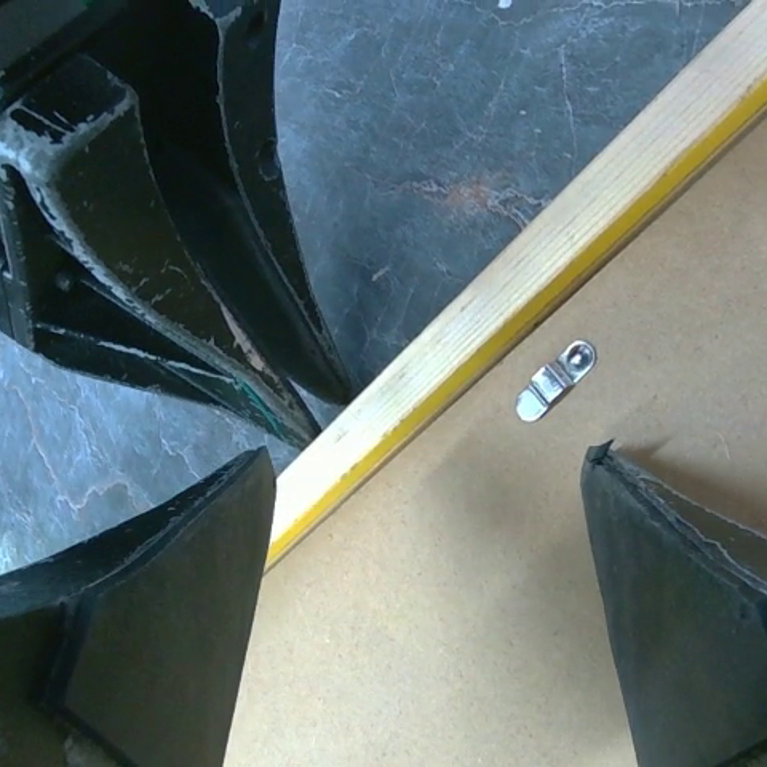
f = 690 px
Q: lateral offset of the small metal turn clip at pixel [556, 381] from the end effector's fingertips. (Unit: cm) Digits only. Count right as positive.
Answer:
+3.0
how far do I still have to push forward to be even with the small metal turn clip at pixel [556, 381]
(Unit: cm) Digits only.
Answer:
2.2
